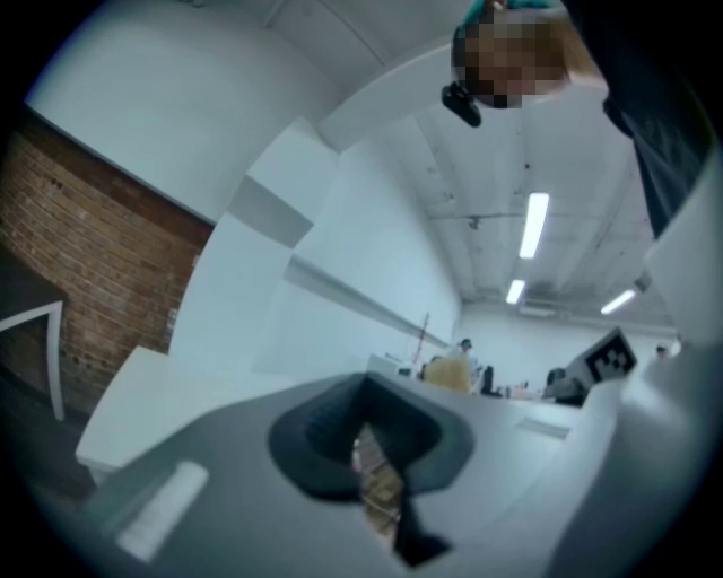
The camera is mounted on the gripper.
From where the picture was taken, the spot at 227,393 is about 48.1 centimeters away.
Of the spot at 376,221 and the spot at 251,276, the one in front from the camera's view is the spot at 251,276.
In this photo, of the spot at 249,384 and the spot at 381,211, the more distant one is the spot at 381,211.
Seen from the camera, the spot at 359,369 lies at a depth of 165.2 centimeters.
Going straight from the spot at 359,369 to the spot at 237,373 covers 122.0 centimeters.
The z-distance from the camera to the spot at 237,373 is 66.2 centimeters.
